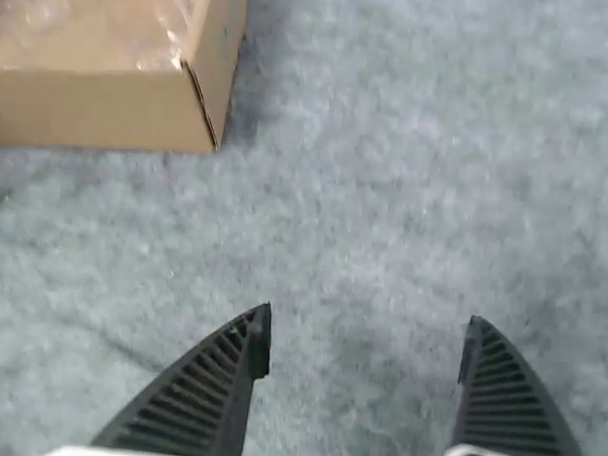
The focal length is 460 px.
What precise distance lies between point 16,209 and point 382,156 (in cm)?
16.8

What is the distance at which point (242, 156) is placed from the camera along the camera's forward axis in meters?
0.220

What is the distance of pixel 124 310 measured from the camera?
0.188 metres

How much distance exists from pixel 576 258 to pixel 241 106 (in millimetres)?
170

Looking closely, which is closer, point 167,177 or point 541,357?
point 541,357

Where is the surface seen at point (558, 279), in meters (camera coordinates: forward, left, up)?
(0.188, -0.107, -0.021)

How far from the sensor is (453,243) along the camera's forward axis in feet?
0.647

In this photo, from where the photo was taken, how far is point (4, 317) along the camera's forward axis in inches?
7.35

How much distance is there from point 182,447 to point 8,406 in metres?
0.130

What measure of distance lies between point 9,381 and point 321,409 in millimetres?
118

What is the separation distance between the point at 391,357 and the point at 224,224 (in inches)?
3.60

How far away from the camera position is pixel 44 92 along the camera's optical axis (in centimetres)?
18.6

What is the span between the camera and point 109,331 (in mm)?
184

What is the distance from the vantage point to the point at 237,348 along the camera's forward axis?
0.111 meters

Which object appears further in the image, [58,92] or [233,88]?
[233,88]

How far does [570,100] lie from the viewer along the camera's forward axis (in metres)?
0.228

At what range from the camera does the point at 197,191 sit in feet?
0.699

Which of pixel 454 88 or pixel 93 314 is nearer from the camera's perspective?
pixel 93 314

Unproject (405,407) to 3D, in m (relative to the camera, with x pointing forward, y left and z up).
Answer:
(0.169, -0.038, -0.067)

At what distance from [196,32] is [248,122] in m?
0.059

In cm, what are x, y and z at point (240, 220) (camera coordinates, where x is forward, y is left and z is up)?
(20.6, 2.8, 0.3)
